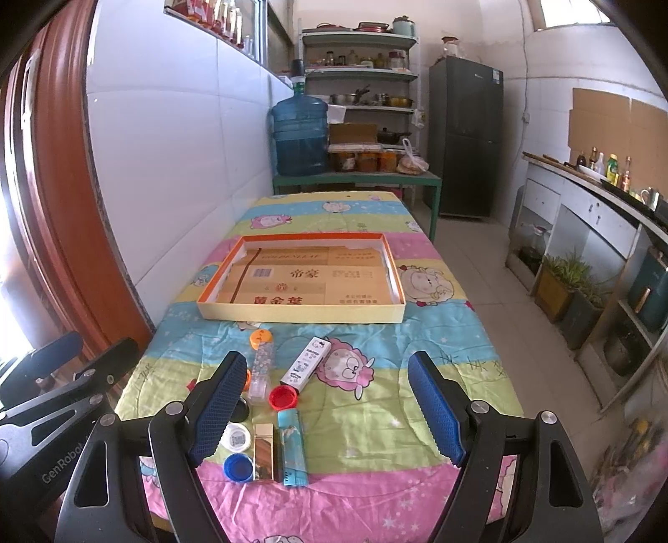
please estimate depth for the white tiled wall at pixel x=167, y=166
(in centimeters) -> That's 36.4 cm.
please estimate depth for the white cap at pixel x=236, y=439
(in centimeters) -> That's 21.6 cm.
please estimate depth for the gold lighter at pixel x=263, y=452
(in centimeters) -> That's 19.4 cm.
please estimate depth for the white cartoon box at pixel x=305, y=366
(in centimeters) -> That's 28.3 cm.
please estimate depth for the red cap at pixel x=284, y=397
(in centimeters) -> That's 25.9 cm.
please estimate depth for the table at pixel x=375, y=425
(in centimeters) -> That's 23.0 cm.
